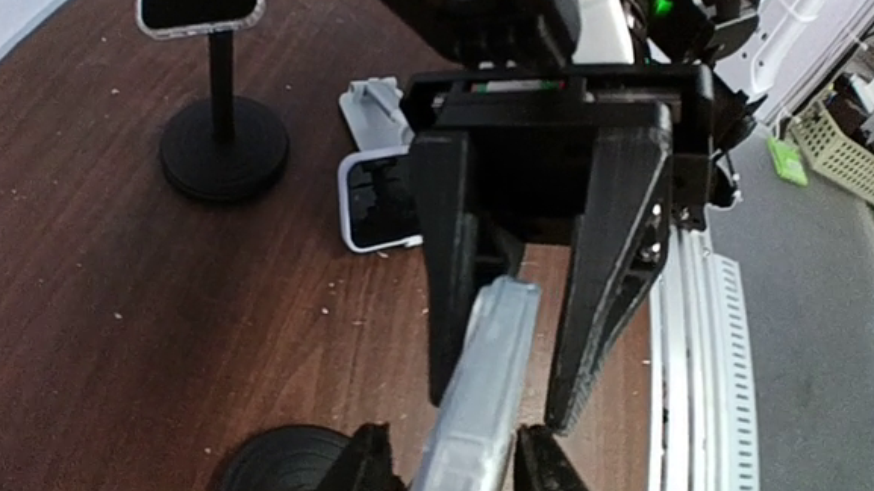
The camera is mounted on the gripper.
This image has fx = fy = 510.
### Which side of the stand seen at (224, 149) would you tap to send it away from the middle of the picture, left or right?
right

### With the gripper at the image centre, which of its sides is less likely to bump the stand seen at (224, 149), left or right?
right

